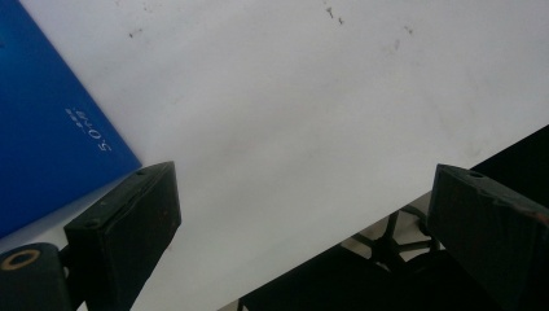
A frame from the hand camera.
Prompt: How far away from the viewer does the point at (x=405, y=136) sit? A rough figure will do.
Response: ~9 in

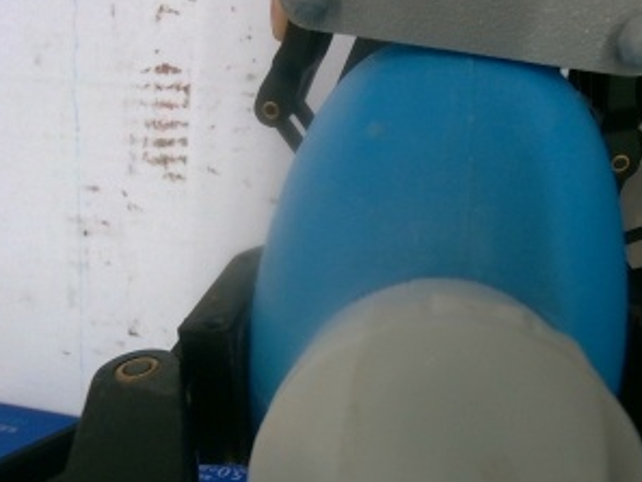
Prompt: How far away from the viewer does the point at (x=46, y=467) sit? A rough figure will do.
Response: ~3 in

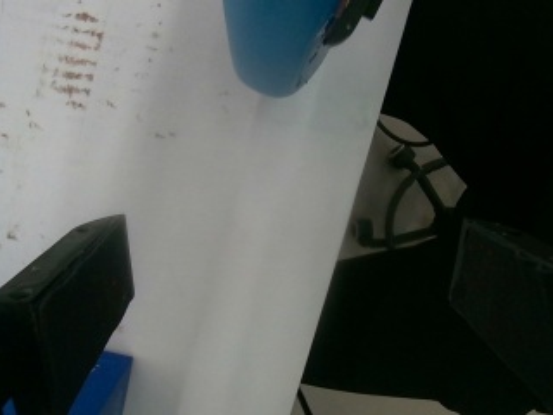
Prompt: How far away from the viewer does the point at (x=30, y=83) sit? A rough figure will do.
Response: ~11 in

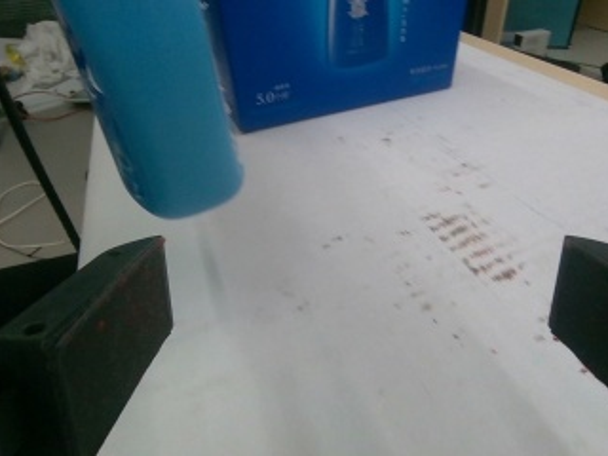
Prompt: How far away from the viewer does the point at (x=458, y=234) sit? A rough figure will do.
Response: ~13 in

